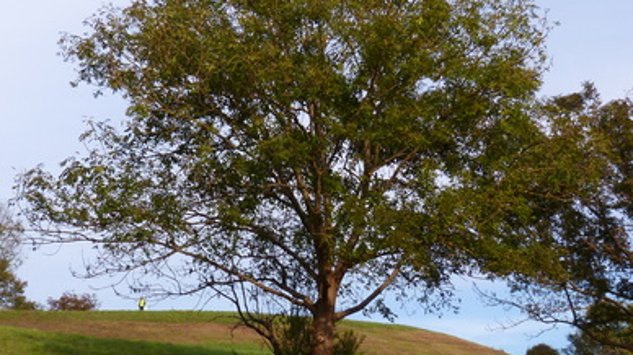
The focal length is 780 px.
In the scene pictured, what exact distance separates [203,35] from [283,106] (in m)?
2.85

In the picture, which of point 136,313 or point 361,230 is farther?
point 136,313

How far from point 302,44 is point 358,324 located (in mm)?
51544

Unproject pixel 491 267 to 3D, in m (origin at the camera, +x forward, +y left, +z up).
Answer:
(19.74, -4.41, -2.28)

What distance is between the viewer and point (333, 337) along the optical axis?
21.2 m

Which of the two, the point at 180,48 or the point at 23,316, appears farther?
the point at 23,316

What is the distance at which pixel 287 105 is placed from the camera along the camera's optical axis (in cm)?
1987

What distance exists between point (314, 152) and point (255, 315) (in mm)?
5208

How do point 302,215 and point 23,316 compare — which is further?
point 23,316

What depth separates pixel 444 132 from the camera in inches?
767

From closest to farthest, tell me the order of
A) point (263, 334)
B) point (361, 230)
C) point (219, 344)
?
point (361, 230) < point (263, 334) < point (219, 344)

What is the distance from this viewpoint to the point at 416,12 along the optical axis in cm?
2036

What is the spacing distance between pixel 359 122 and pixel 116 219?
21.5ft

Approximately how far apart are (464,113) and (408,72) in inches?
69.7

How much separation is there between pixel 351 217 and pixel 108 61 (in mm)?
8178

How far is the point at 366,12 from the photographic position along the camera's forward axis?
20299mm

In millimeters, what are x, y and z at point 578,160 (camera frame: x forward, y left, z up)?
(21646, -7173, 473)

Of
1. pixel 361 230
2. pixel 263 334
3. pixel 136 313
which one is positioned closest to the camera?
pixel 361 230

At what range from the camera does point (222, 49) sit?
19.3 m

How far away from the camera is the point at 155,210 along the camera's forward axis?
19587 millimetres

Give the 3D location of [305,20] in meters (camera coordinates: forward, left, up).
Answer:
(20.36, 0.29, 4.11)

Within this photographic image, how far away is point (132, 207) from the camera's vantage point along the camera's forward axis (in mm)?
19289

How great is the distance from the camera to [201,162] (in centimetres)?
1967
